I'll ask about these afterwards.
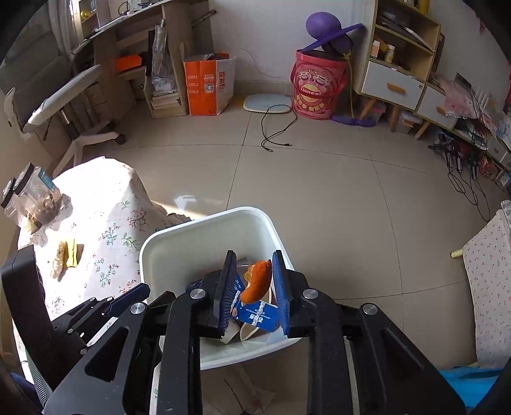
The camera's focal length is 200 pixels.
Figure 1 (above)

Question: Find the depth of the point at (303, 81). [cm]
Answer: 81cm

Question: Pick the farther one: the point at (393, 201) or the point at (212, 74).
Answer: the point at (212, 74)

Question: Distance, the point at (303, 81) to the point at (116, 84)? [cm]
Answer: 125cm

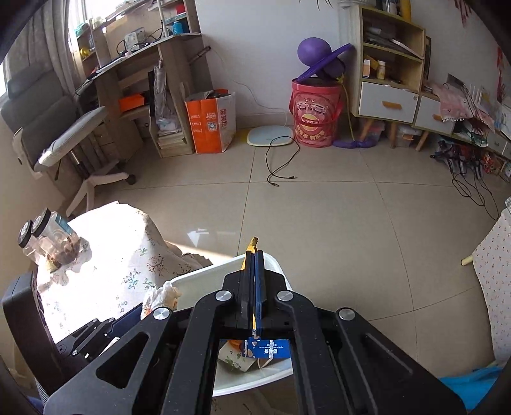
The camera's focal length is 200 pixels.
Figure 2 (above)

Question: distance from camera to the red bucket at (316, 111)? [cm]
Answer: 86cm

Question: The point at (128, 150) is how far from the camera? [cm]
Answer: 122cm

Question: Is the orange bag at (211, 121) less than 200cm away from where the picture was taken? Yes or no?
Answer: yes

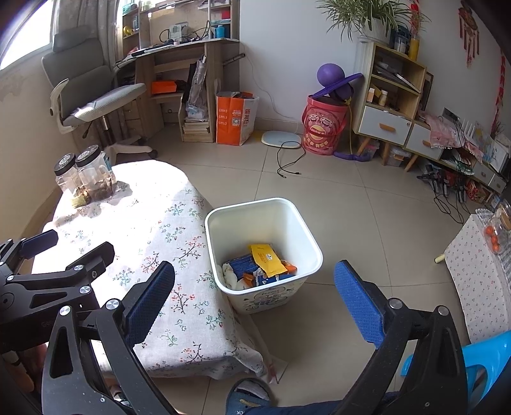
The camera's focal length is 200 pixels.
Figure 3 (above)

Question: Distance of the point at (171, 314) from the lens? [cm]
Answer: 30cm

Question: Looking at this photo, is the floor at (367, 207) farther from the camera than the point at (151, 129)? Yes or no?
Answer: no

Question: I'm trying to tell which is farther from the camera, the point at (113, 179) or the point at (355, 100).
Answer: the point at (355, 100)

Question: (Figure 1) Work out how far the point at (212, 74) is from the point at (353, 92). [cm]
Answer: 77cm

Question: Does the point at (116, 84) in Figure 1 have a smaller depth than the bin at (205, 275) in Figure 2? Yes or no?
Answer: no

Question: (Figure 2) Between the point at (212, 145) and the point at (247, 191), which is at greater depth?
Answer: the point at (212, 145)

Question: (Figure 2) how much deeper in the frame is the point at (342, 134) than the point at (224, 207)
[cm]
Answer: 21cm

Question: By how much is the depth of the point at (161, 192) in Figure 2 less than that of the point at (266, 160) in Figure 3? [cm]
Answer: 22cm

